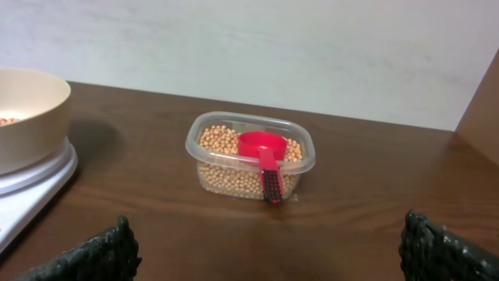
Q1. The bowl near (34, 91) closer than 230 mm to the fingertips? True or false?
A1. false

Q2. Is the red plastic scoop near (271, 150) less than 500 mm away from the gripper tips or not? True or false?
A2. true

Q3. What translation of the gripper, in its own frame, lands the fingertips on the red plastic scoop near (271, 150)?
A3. 9 mm right, then 66 mm down, then 221 mm forward

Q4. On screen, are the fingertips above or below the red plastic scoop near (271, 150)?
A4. below

